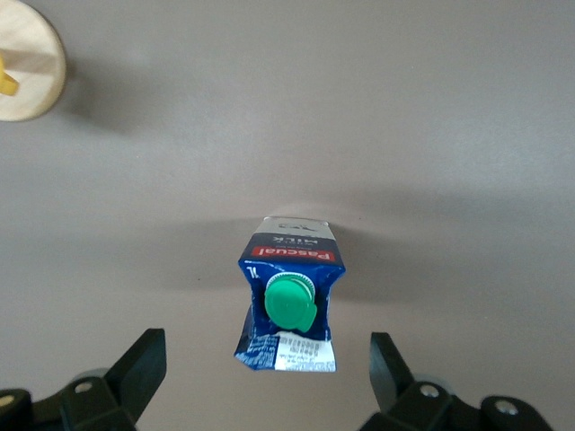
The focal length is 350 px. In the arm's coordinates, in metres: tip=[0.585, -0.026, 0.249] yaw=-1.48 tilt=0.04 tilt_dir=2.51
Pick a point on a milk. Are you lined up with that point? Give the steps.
Milk: pixel (293, 293)
Going straight down, the gripper lands at: (275, 313)
Offset right in the picture: about 0.011 m
Offset up in the picture: about 0.012 m
Picture right, in the arm's axes = (cos(yaw), sin(yaw)) = (cos(-1.48), sin(-1.48)) = (0.091, -0.996)
Picture up, in the arm's axes = (-sin(yaw), cos(yaw)) = (0.996, 0.091)
Move = offset right * picture right + offset up * picture up = 0.011 * (0.091, -0.996) + 0.012 * (0.996, 0.091) = (0.013, -0.010) m
Target = tip + move = (0.585, -0.026) + (0.013, -0.010) = (0.598, -0.036) m
Distance to move = sqrt(0.013^2 + (-0.010)^2) = 0.016 m
Lined up (within 0.02 m)? 0.016 < 0.02, so yes
